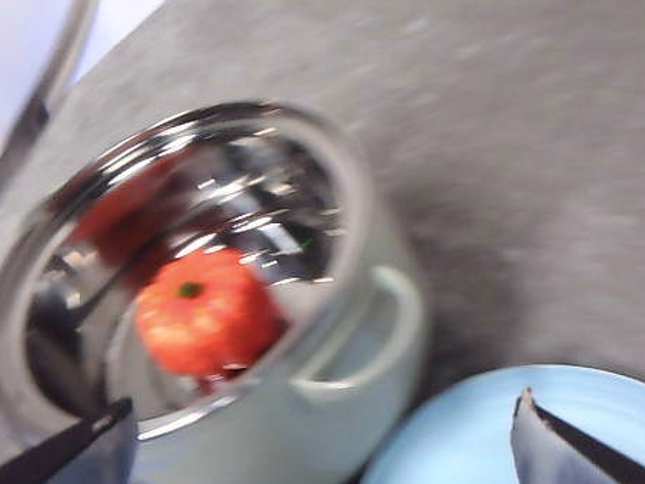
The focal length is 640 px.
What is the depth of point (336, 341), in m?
0.298
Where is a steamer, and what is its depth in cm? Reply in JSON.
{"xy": [271, 437], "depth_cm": 30.4}
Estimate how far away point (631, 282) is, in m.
0.387
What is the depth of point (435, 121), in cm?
53.8
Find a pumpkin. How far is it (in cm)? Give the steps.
Pixel: (205, 311)
Opposite edges: (149, 354), (259, 281)
Apparent size = √((259 - 149)² + (354 - 281)²) = 132 px
True size ≈ 7.4 cm
Distance from the camera = focal length · true size / apparent size = 640 · 7.4 / 132 = 35.9 cm
